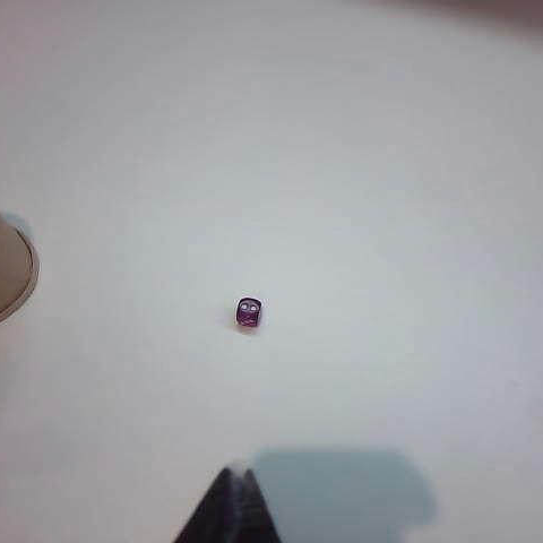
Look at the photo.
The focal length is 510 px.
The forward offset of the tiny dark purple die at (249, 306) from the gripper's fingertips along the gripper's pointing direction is 16cm.
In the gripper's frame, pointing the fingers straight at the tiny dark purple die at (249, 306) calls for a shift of 1cm left and 8cm down.
